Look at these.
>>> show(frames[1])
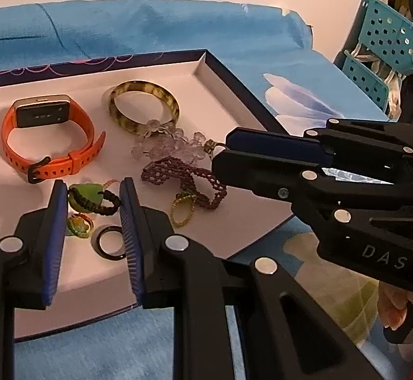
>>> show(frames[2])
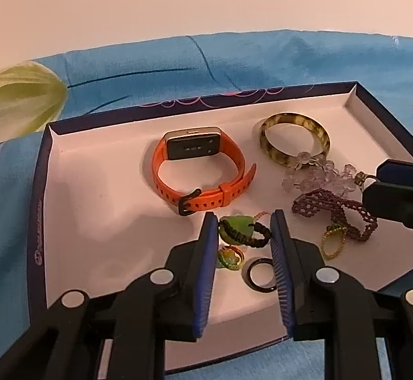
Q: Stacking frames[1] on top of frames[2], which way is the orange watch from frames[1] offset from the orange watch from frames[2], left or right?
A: left
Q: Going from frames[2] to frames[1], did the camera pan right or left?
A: right
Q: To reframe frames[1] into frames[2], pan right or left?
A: left
